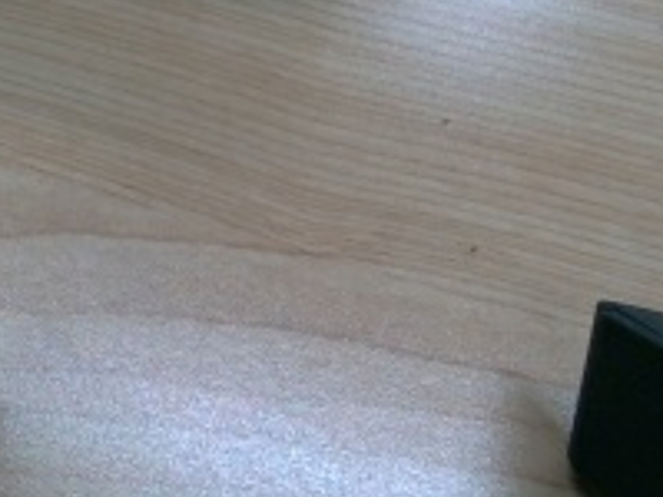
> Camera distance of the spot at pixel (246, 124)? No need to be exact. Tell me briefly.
About 128 mm.
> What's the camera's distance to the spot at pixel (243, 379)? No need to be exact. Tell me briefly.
It's roughly 103 mm from the lens.
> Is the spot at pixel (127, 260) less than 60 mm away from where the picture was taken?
no
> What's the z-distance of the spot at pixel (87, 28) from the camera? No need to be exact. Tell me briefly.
Approximately 134 mm.
